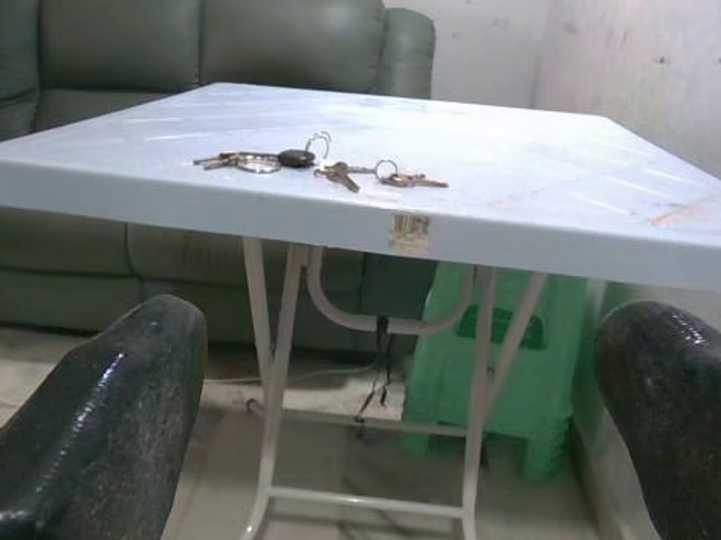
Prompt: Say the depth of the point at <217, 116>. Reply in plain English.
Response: The depth is 0.811 m.

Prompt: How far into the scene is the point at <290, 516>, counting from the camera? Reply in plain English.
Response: Roughly 1.095 m.

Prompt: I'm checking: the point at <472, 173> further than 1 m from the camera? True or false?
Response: false

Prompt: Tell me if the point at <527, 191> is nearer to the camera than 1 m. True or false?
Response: true

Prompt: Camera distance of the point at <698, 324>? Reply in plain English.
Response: It's roughly 0.087 m from the lens.

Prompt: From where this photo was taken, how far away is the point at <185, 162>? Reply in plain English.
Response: It's about 0.568 m away.

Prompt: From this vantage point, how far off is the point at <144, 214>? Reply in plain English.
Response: That's 0.518 m.

